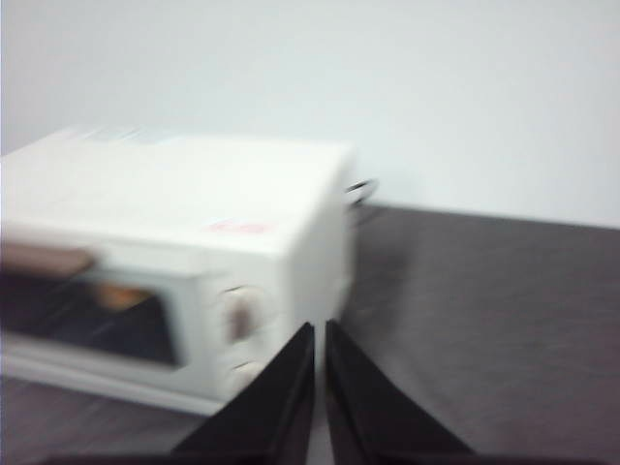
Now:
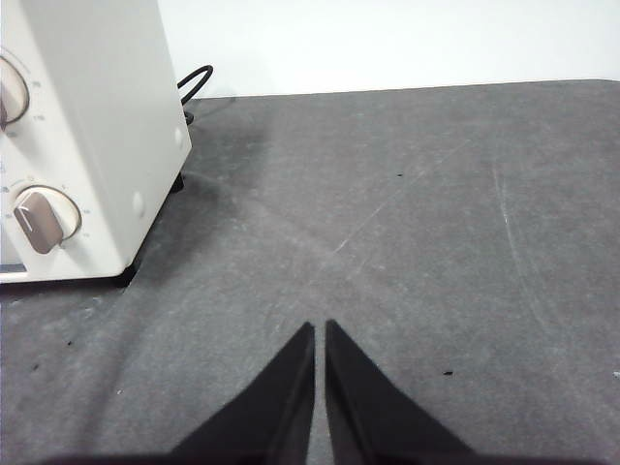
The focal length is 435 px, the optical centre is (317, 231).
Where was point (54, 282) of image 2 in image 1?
hidden
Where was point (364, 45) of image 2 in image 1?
[521, 181]
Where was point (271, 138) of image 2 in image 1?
[417, 267]
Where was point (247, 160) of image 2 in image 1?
[393, 292]
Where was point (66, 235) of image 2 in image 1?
hidden
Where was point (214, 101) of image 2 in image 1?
[368, 206]
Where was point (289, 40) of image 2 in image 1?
[447, 167]
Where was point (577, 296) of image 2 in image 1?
out of view
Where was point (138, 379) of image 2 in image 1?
out of view
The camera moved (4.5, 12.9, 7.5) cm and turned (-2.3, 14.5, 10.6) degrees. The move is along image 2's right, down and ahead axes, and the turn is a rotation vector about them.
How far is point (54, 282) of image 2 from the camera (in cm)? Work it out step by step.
Same point in image 1: hidden, so can't triangulate
Estimated depth: about 32.7 cm
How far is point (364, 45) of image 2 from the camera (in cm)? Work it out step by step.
Same point in image 1: (521, 181)
Lens distortion: small
With the camera's turn undone = (521, 181) rotated by (2.3, -14.5, -10.6) degrees = (387, 143)
Shift in y = 143 - 45 = 98 px
Pixels from centre = 143 - 231 = -88 px
Depth = (focal length * move down - pixels from centre * move ahead) / shift = (435 * 12.9 - (-88) * 7.5) / 98 = (5611.5 - (-660)) / 98 = 6271.5 / 98 = 64.0 cm
